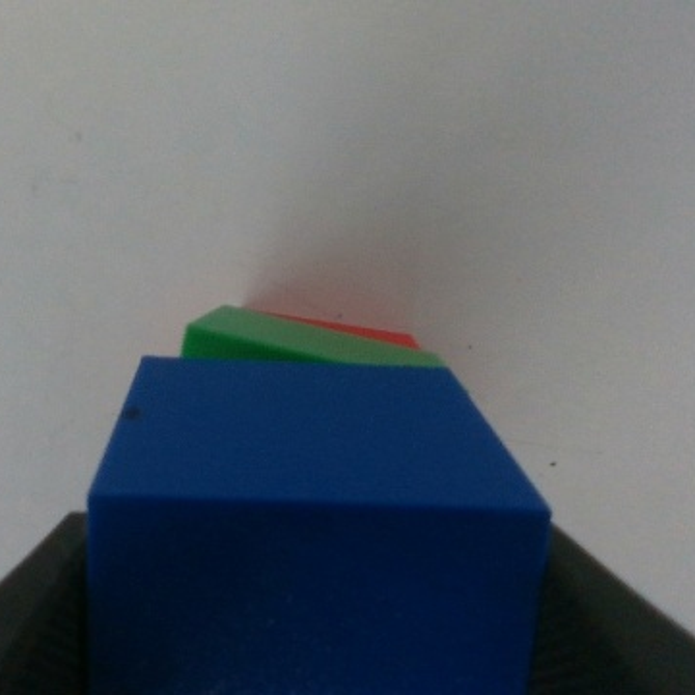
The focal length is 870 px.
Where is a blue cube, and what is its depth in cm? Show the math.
Pixel: (321, 514)
Opposite edges: (89, 526), (549, 526)
Apparent span = 549 - 89 = 460 px
Physical span ≈ 5.2 cm
Distance from the camera = focal length × physical span / apparent span = 870 × 5.2 / 460 = 9.8 cm
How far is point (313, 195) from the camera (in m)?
0.244
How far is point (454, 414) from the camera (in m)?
0.126
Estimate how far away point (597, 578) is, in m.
0.098
